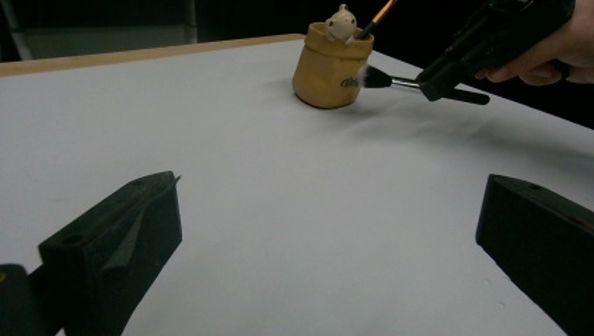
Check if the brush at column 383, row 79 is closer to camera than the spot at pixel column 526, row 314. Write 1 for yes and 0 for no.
0
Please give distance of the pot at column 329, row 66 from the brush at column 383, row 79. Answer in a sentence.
The real-world distance between the pot at column 329, row 66 and the brush at column 383, row 79 is approximately 5.7 centimetres.
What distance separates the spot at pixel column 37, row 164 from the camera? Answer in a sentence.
Along the camera's viewing axis, the spot at pixel column 37, row 164 is 21.2 centimetres out.
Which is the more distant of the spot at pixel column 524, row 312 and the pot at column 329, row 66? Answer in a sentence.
When the spot at pixel column 524, row 312 and the pot at column 329, row 66 are compared by camera distance, the farther is the pot at column 329, row 66.
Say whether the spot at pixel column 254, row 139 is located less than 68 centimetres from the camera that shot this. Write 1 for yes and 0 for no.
1
